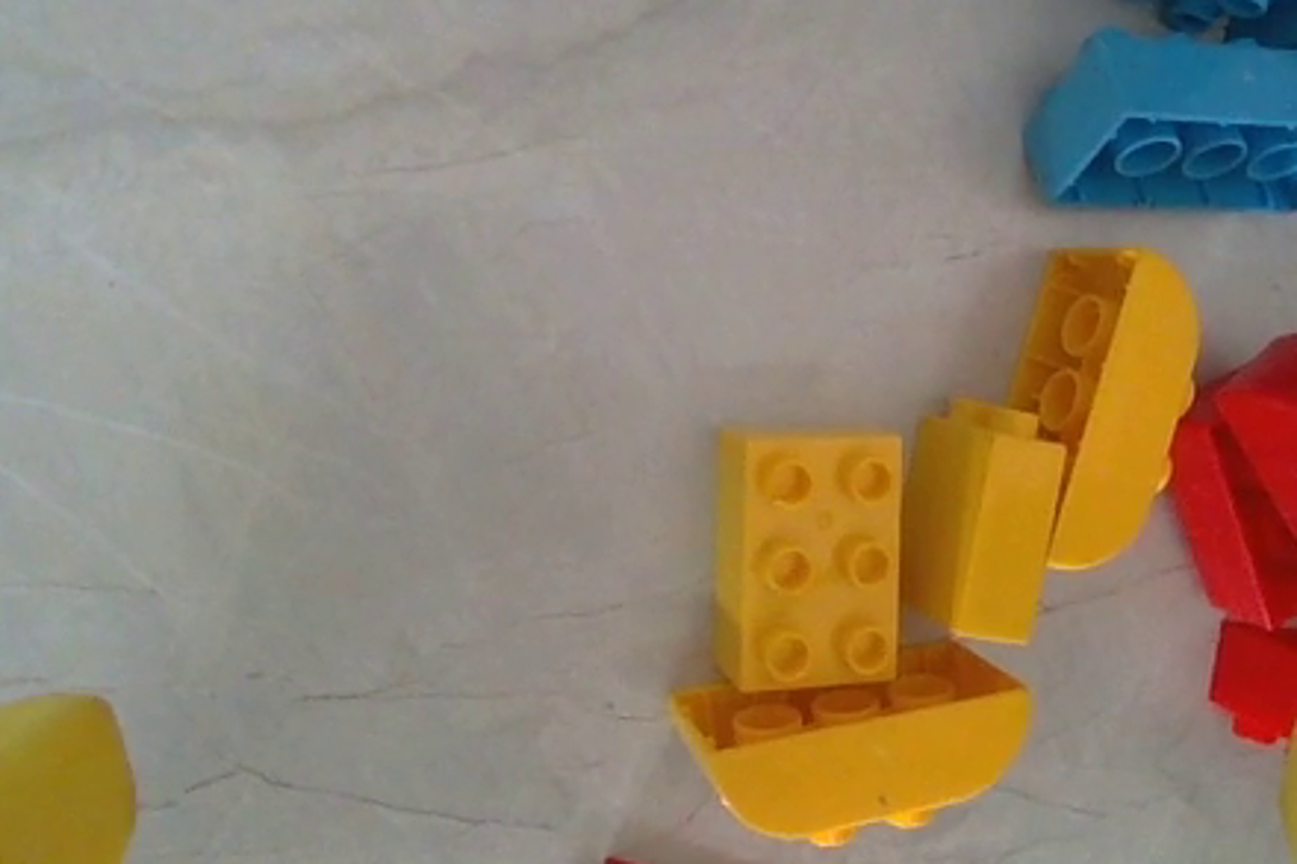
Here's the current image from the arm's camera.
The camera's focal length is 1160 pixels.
[request] Would a ruler show the flat yellow brick at pixel [809, 555] as wider than 3 in?
[reply] No
[request] What's the spatial distance between the flat yellow brick at pixel [809, 555] and the curved yellow brick at pixel [853, 738]?
[reply] 1.3 in
[request] what length is the flat yellow brick at pixel [809, 555]
[reply] 1.9 in
